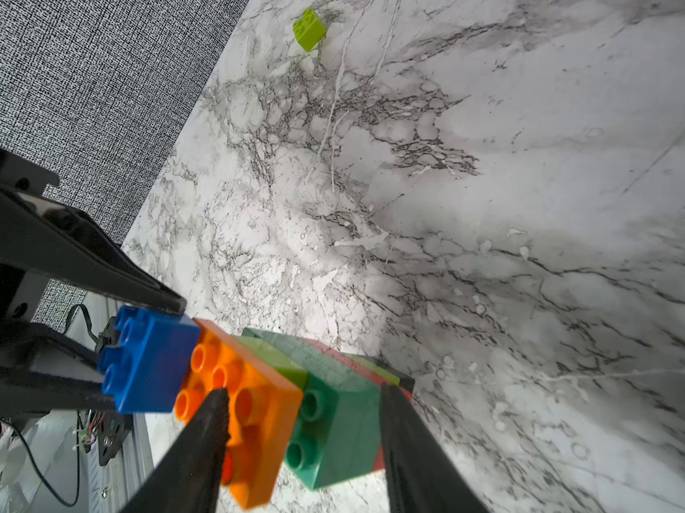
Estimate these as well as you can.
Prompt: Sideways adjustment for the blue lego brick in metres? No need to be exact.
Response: 0.06 m to the left

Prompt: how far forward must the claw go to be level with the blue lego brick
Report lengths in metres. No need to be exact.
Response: approx. 0.02 m

